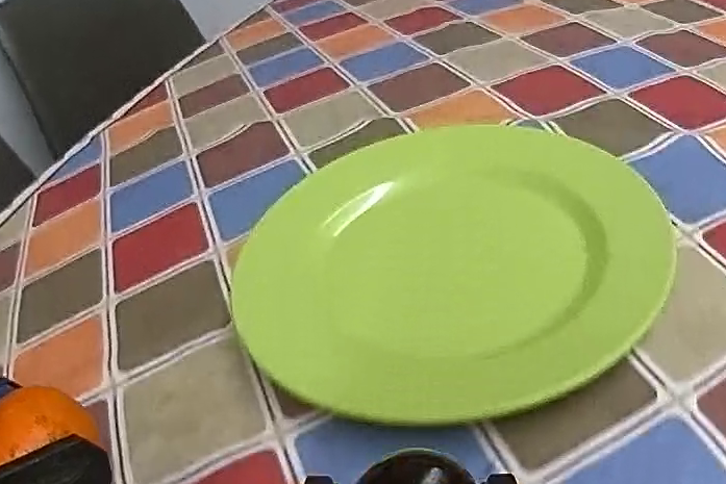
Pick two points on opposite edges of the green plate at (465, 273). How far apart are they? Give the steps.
Physical size ~ 21.4 cm
Edges: (232, 306), (673, 243)
Size in the image = sqrt((673 - 232)**2 + (306 - 243)**2) = 445 px
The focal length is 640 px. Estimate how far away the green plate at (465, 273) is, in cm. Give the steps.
Depth = focal length * physical size / size in the image = 640 * 21.4 / 445 = 30.8 cm
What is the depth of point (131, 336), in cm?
33.5
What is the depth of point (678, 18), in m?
0.536
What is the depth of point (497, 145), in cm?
37.3
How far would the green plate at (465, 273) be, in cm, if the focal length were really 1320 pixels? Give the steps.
Depth = focal length * physical size / size in the image = 1320 * 21.4 / 445 = 63.5 cm
